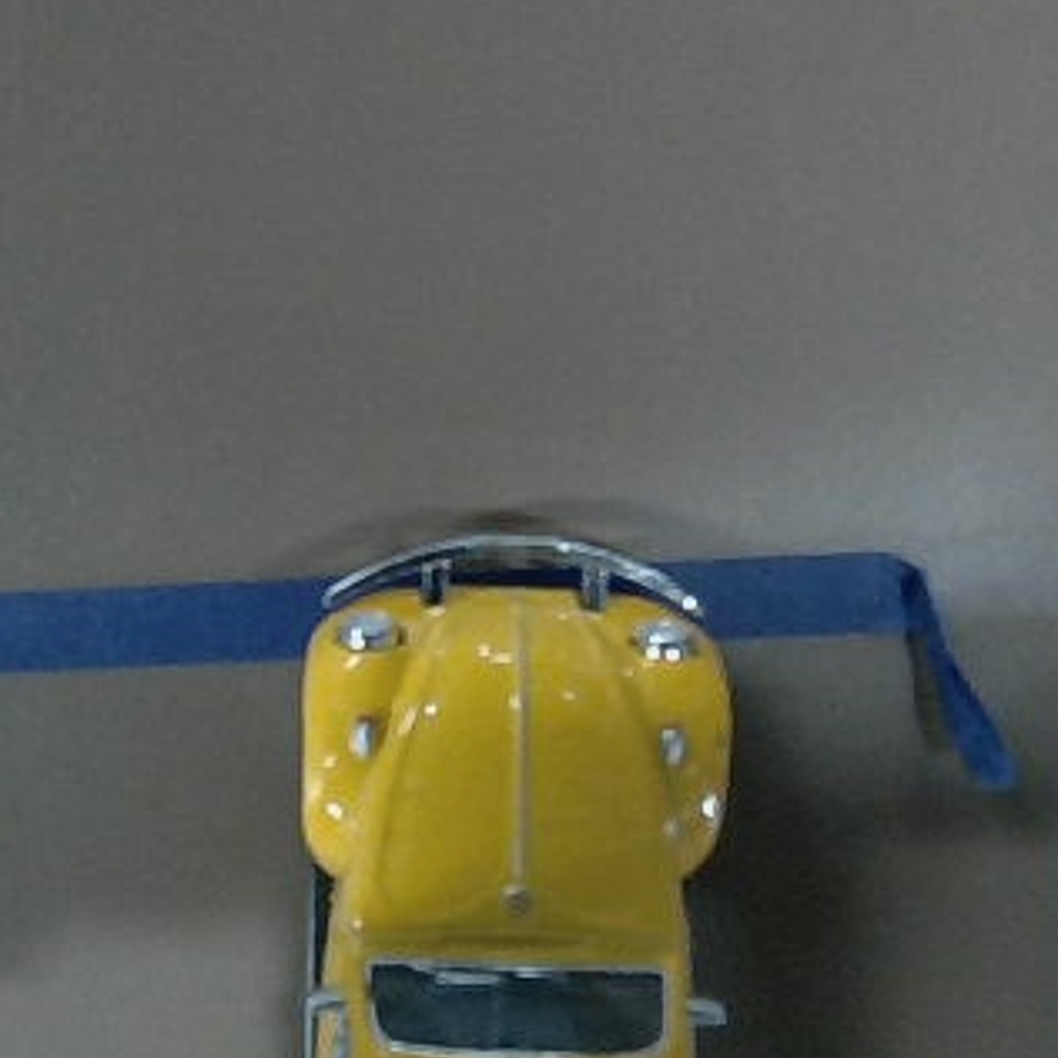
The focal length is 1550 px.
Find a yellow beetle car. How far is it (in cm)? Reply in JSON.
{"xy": [513, 691], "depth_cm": 16.7}
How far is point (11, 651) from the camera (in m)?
0.19
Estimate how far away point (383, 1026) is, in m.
0.16
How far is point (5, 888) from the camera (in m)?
0.20
